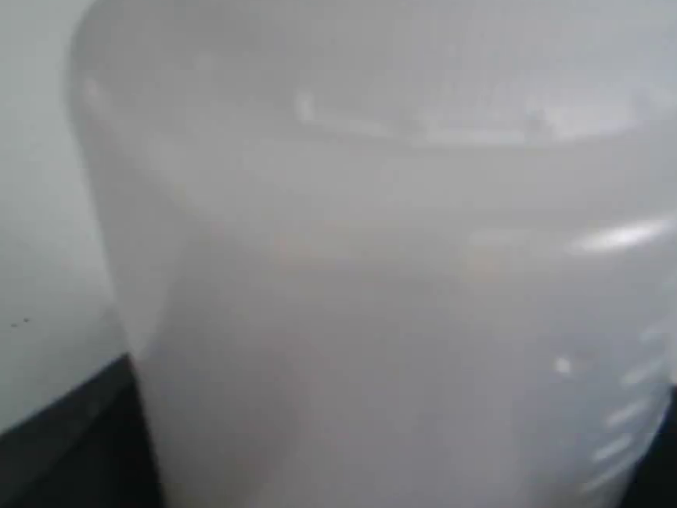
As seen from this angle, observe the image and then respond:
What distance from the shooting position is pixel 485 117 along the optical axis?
0.964 ft

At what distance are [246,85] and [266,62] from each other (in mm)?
14

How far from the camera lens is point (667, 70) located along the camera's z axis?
318mm

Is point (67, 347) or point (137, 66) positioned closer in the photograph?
point (67, 347)

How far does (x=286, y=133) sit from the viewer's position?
0.904 ft

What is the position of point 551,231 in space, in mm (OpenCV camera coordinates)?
(78, -8, 253)

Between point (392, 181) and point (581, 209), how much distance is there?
0.073 metres

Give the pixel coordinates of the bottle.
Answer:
[405,282]

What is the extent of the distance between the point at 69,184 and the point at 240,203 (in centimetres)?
6.3

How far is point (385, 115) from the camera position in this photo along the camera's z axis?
28.9 cm

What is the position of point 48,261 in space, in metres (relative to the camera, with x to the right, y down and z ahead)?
(-0.097, 0.002, 0.242)

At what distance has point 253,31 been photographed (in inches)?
11.91

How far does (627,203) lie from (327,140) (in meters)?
0.119

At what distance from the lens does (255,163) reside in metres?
0.265

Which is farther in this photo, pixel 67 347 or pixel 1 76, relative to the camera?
pixel 1 76

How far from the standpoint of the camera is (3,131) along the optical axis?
275 millimetres

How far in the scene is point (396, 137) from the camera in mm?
282
